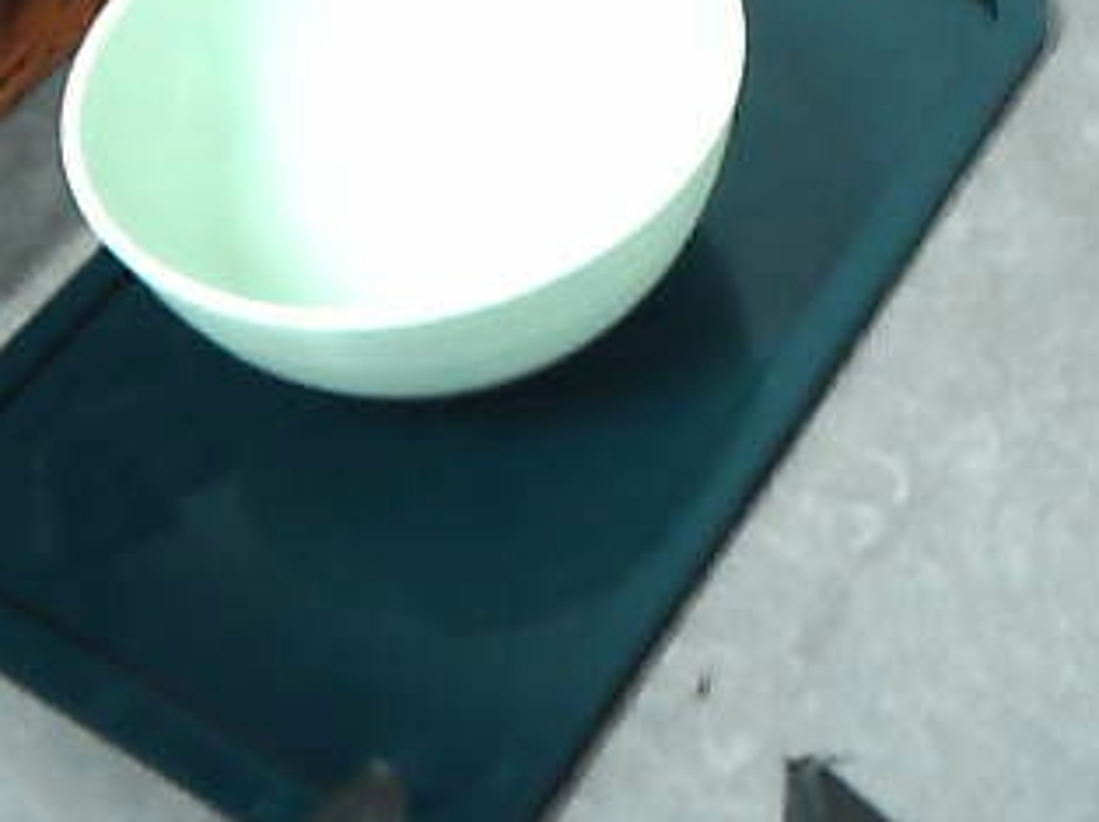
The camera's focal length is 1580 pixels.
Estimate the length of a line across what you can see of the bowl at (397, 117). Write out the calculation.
Real size ≈ 12.8 cm
Edge pixels: (61, 118), (729, 118)
Size in the image = 729 - 61 = 668 px
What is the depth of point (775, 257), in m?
0.346
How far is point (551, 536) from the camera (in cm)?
31.2
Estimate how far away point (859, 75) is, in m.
0.373
